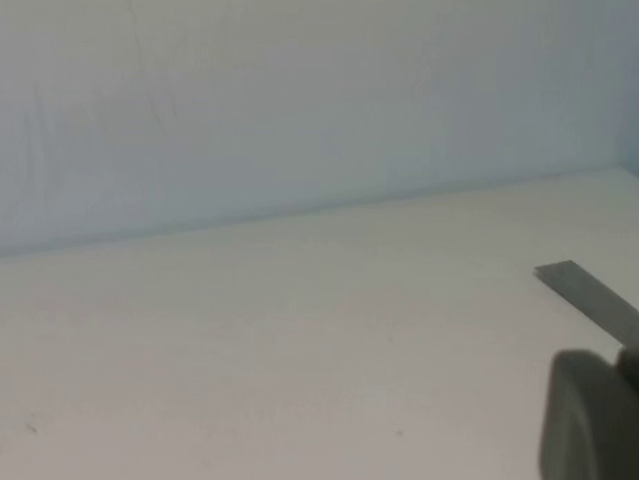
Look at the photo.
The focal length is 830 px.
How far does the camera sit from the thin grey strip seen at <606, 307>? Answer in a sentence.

The thin grey strip seen at <606, 307> is at a depth of 0.581 meters.

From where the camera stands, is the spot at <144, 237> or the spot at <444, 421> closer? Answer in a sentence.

Of the spot at <144, 237> and the spot at <444, 421>, nearest the camera position is the spot at <444, 421>.

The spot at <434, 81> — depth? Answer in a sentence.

The spot at <434, 81> appears at a camera distance of 0.721 meters.

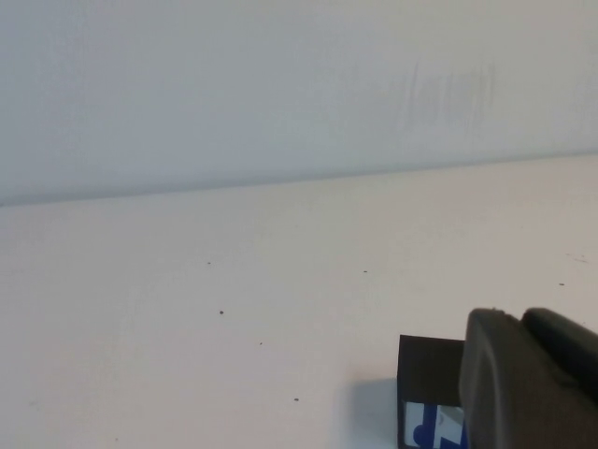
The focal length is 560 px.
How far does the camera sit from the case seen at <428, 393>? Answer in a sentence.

The case seen at <428, 393> is at a depth of 0.326 meters.

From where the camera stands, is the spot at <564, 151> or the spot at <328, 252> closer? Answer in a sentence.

Of the spot at <564, 151> and the spot at <328, 252>, nearest the camera position is the spot at <328, 252>.

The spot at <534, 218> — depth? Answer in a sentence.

The spot at <534, 218> appears at a camera distance of 0.650 meters.

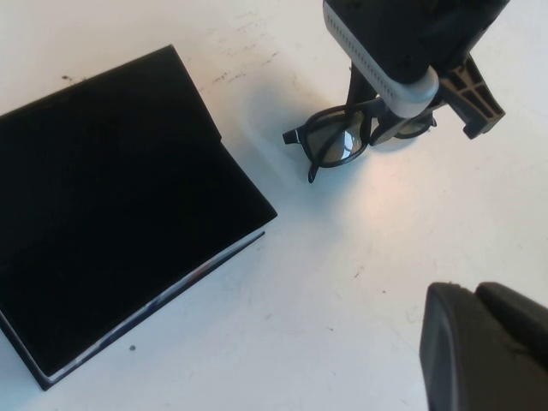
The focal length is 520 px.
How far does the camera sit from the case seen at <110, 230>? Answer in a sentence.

The case seen at <110, 230> is at a depth of 0.298 meters.

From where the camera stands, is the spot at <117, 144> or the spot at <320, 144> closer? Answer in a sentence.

Of the spot at <117, 144> and the spot at <320, 144>, nearest the camera position is the spot at <117, 144>.

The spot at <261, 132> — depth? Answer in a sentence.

The spot at <261, 132> appears at a camera distance of 0.403 meters.

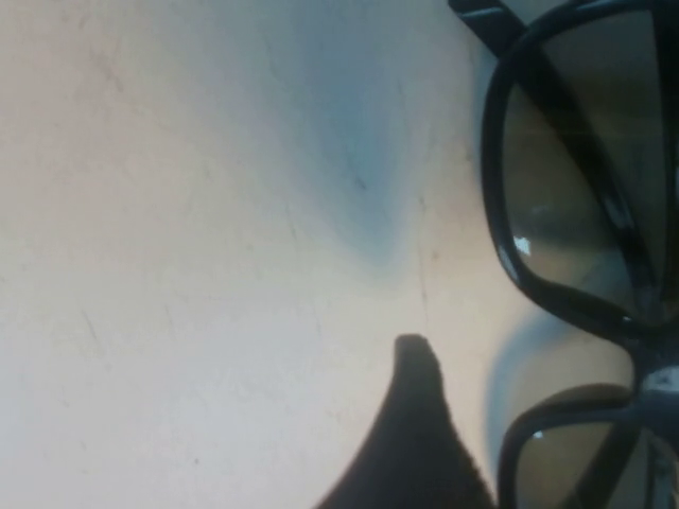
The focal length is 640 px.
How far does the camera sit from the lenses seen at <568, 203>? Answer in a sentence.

The lenses seen at <568, 203> is at a depth of 0.147 meters.

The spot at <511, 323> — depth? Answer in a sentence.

The spot at <511, 323> appears at a camera distance of 0.158 meters.

